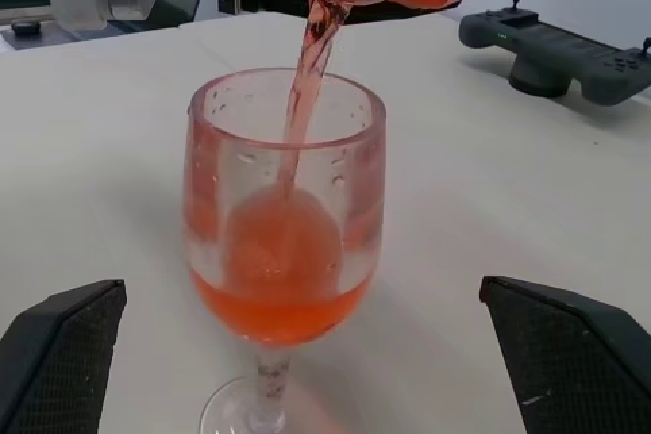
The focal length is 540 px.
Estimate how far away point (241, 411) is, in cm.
27.1
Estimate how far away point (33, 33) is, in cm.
114.0
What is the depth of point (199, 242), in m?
0.18
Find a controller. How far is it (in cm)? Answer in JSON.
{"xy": [553, 57], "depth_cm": 55.2}
